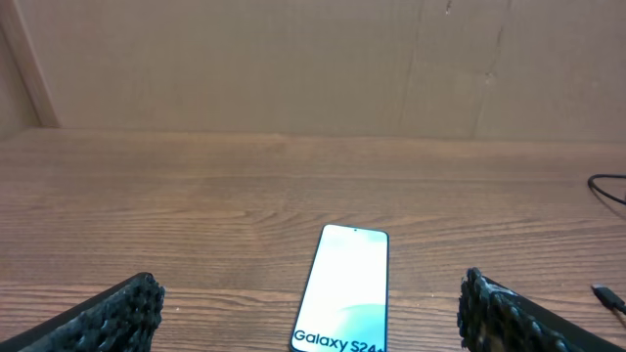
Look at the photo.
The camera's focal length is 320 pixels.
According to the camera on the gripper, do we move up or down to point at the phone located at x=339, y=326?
down
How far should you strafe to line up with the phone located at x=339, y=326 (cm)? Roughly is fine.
right 2 centimeters
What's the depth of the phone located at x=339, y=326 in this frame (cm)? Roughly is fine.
26 centimeters
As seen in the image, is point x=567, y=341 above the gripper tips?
no
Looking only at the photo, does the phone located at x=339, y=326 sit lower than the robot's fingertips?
yes
